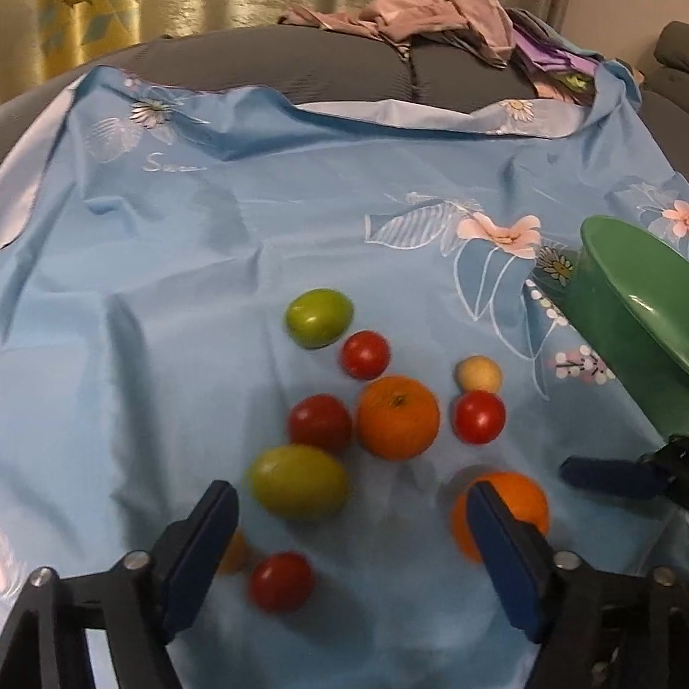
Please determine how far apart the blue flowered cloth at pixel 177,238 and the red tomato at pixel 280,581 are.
The segment joining the blue flowered cloth at pixel 177,238 and the red tomato at pixel 280,581 has a length of 23.1 cm.

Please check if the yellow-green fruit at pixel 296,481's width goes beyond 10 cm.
No

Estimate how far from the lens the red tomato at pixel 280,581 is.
In camera coordinates, the red tomato at pixel 280,581 has a depth of 13.0 cm.

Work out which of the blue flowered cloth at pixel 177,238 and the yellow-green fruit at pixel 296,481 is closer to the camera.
Of the blue flowered cloth at pixel 177,238 and the yellow-green fruit at pixel 296,481, the one in front from the camera's view is the yellow-green fruit.

